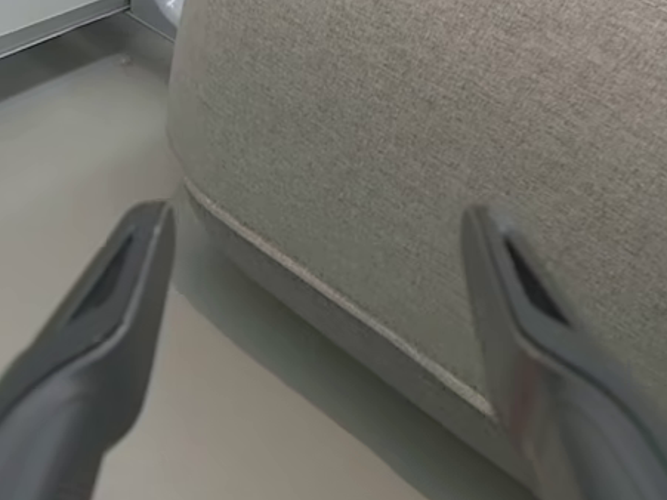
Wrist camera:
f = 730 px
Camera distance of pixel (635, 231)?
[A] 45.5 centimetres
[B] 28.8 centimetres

B

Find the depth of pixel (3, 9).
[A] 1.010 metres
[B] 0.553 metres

B

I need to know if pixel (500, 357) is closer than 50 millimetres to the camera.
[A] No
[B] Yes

A

